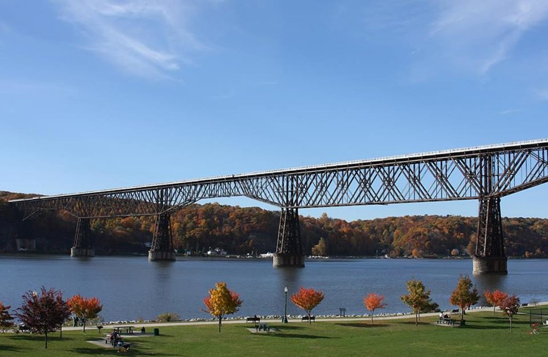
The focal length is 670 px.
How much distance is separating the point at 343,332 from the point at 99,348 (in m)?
14.1

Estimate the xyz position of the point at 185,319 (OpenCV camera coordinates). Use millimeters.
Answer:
(-6266, 10014, 47531)

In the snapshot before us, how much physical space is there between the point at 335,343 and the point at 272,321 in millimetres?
10497

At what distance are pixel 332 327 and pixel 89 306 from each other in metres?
14.3

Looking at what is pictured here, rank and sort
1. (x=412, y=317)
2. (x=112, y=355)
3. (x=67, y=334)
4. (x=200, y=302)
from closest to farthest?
(x=112, y=355) → (x=67, y=334) → (x=412, y=317) → (x=200, y=302)

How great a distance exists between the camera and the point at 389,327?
40.7m

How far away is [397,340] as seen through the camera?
34.8 m

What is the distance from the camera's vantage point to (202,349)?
3172cm

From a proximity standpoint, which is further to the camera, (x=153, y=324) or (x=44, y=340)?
(x=153, y=324)

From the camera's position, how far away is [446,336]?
36250 millimetres

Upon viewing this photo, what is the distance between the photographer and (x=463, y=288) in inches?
1807

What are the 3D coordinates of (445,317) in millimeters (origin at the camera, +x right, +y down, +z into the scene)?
(10866, 8832, 42562)

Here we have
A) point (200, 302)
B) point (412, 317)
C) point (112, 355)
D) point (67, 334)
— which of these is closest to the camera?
point (112, 355)

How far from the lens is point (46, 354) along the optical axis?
28.9 metres

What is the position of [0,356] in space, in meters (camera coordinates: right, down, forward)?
(-11.34, 7.40, 27.84)

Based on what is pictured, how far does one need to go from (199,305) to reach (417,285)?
20722mm

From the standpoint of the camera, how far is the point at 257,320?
4212cm

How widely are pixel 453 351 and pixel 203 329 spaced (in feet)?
47.8

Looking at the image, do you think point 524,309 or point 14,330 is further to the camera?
point 524,309

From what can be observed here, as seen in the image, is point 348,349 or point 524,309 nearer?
point 348,349

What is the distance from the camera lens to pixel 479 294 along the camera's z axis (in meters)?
65.9

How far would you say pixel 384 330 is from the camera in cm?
3934

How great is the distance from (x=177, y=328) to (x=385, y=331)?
11.9 meters
